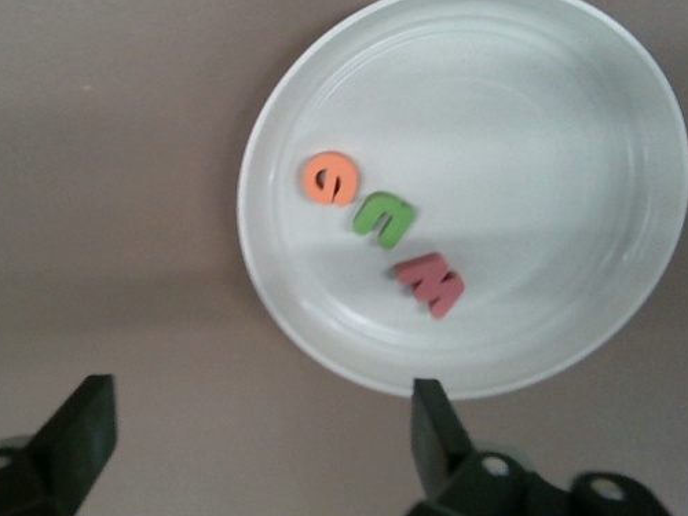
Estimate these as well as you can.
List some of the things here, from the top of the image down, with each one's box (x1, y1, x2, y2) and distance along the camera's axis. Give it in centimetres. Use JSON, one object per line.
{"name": "orange foam letter", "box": [303, 151, 359, 206], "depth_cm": 25.0}
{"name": "green foam letter", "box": [354, 191, 416, 249], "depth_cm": 25.5}
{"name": "red foam letter", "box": [394, 253, 465, 319], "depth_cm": 26.6}

